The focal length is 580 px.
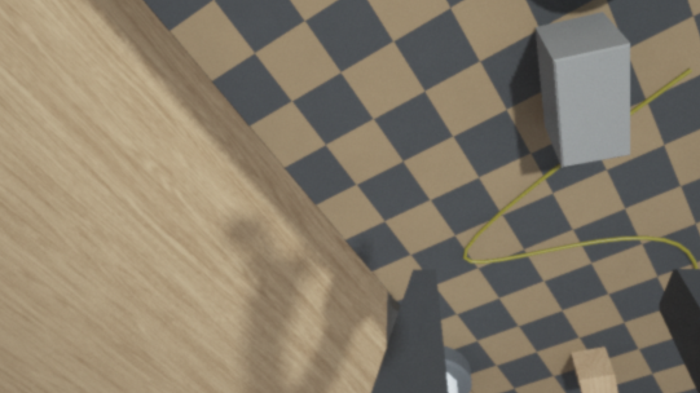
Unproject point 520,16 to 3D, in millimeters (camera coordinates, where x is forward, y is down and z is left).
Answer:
(385, -122, -115)

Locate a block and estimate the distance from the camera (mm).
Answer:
(585, 88), 350 mm

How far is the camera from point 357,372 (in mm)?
1764

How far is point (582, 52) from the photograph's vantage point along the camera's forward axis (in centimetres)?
33.9

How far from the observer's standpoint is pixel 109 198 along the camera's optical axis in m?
1.429

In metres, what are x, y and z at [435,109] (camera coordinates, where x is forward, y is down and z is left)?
(0.430, -0.066, -0.064)

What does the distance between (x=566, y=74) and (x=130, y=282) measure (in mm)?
1485

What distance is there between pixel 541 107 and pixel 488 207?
0.320ft

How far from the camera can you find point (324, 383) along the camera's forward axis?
180.6 centimetres

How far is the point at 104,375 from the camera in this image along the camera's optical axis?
1857 mm

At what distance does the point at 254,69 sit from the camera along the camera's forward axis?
0.422m

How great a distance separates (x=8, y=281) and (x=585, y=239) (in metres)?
1.630

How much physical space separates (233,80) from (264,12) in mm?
59

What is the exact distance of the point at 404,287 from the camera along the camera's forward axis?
54.1cm

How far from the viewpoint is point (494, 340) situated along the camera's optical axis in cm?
57.6
